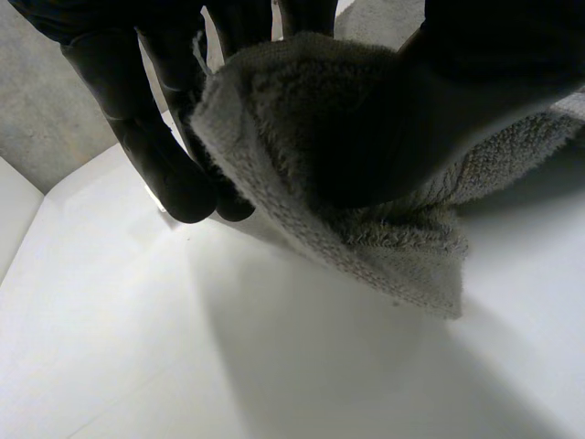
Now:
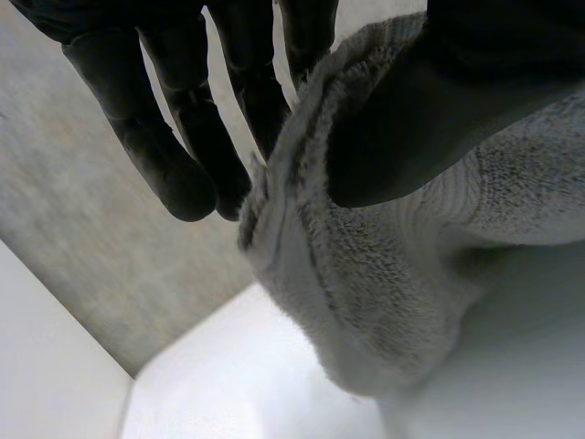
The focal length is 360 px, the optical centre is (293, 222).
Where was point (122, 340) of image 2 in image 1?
[27, 153]
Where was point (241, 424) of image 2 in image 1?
[142, 205]
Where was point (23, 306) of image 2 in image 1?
out of view
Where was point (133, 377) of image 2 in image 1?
[45, 193]
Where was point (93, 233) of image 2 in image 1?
out of view
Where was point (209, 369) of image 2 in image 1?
[120, 172]
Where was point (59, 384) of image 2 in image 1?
out of view
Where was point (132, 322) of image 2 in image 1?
[36, 132]
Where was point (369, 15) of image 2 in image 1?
out of view
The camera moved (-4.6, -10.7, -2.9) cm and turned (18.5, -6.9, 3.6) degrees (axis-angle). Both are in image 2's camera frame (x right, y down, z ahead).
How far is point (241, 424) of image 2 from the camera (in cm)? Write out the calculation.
Match in image 1: (142, 205)
Lens distortion: small
Without the rotation = (142, 205) rotated by (-18.5, 6.9, -3.6) degrees = (189, 330)
Parallax in y = 330 - 424 = -94 px
Pixels from centre = 330 - 222 = 108 px
Depth = (focal length · move down - pixels from centre · move ahead) / parallax = (360 · (-10.7) - 108 · (-2.9)) / (-94) = (-3852 - (-313.2)) / (-94) = -3538.8 / (-94) = 37.6 cm
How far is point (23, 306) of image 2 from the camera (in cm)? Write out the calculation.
Match in image 1: out of view, so can't triangulate
Estimated depth ≈ 52.1 cm
